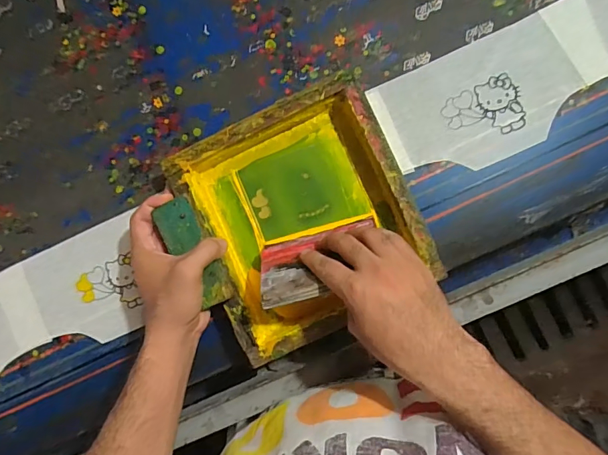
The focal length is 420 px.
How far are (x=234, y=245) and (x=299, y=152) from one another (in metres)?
0.13

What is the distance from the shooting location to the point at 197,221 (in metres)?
0.44

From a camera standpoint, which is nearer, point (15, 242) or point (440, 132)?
point (440, 132)

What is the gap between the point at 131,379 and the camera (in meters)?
0.39

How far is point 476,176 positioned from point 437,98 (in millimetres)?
100

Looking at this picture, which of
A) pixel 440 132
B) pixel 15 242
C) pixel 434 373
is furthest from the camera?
pixel 15 242

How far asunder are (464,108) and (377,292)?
10.37 inches

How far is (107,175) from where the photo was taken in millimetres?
521

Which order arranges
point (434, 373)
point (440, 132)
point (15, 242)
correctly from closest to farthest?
point (434, 373), point (440, 132), point (15, 242)

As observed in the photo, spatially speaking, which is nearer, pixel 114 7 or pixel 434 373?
pixel 434 373

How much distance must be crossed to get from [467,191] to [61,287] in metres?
0.50

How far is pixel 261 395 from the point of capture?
50.8cm

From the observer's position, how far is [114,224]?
51.6 cm

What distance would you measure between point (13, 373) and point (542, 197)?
67.2cm

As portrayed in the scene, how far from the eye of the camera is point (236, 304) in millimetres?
458

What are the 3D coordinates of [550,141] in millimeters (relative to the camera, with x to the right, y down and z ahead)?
(273, -95, 471)

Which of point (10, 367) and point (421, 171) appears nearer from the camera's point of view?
point (421, 171)

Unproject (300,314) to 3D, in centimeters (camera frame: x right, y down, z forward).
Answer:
(-0.4, 10.2, 49.7)

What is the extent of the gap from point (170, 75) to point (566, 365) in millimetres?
1444

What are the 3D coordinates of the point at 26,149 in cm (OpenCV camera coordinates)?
(-34.7, -9.8, 53.1)

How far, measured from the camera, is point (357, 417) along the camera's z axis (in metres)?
0.38

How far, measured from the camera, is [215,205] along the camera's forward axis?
503 mm

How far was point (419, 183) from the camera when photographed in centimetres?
48.6
